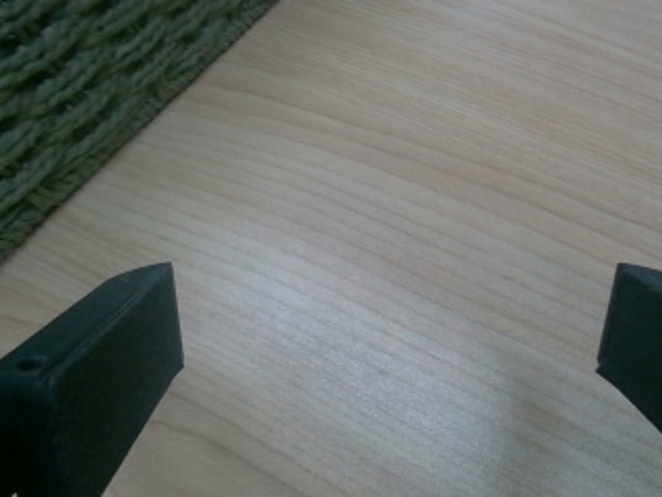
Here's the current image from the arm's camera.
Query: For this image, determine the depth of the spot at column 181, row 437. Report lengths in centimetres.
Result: Looks like 11.2 cm.
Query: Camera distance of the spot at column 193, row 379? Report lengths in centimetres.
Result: Approximately 11.9 cm.
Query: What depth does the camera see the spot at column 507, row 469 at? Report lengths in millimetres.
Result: The depth is 106 mm.
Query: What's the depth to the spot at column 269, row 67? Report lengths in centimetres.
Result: It's about 17.7 cm away.
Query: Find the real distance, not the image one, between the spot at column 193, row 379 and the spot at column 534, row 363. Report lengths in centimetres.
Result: My estimate is 9.1 cm.
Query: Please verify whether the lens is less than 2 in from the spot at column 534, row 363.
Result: no
